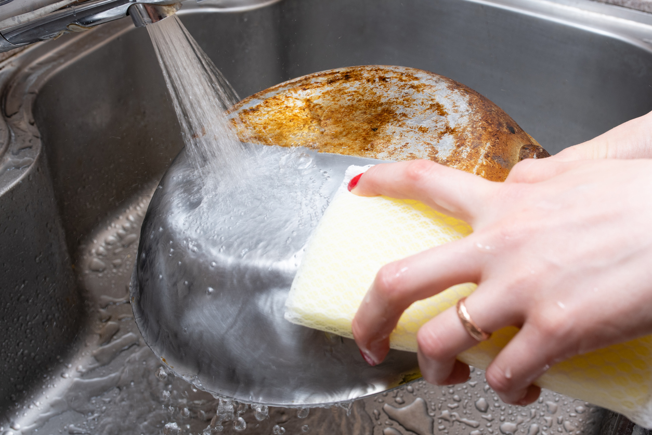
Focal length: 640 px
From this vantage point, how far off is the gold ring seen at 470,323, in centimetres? About 25.7 cm.
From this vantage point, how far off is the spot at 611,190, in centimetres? About 25.5 cm.
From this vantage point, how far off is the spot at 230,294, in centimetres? About 34.4 cm.
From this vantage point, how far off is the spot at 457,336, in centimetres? About 26.0 cm.
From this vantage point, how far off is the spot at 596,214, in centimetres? About 25.1 cm.
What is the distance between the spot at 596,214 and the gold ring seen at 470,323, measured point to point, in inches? About 2.6 in.
